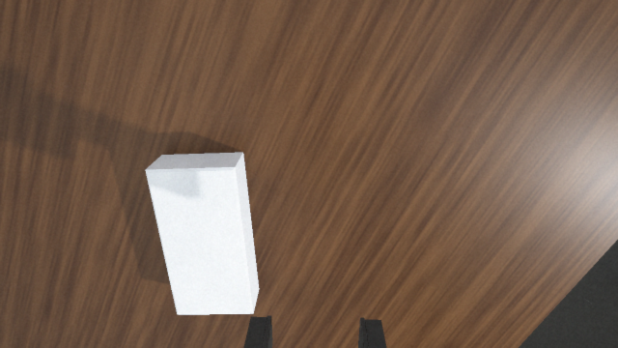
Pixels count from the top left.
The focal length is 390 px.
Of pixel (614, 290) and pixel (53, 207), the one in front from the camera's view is pixel (53, 207).
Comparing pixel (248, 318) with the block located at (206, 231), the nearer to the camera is the block located at (206, 231).
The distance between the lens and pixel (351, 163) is 21 centimetres.
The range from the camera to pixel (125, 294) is 25 centimetres.
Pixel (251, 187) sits 22 centimetres from the camera.
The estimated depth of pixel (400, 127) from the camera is 21 centimetres.
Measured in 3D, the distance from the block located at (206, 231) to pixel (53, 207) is 10 centimetres.
